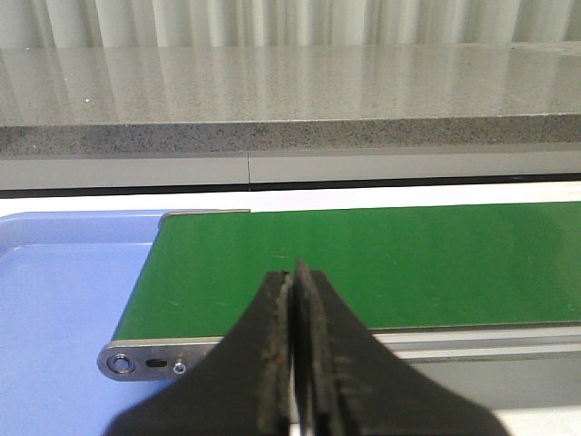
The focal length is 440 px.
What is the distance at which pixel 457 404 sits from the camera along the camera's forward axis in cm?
6.1

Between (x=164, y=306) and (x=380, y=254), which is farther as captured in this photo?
(x=380, y=254)

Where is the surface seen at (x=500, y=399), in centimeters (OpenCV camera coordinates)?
(14.4, 13.8, 30.8)

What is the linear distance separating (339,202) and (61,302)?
314 mm

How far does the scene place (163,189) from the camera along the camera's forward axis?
0.59 metres

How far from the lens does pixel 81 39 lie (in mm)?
995

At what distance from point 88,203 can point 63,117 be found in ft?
0.37

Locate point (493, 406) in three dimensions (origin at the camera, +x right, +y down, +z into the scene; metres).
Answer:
(0.139, 0.144, 0.310)

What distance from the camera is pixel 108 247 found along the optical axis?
46.4cm

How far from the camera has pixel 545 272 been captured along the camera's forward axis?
31.2cm

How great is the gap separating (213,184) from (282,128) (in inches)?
4.84

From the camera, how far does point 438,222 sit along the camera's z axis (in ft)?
1.22

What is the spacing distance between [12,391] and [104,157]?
0.32 m

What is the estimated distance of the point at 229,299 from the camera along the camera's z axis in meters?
0.29

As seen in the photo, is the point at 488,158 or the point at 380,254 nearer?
the point at 380,254

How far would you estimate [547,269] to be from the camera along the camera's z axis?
31.6 cm
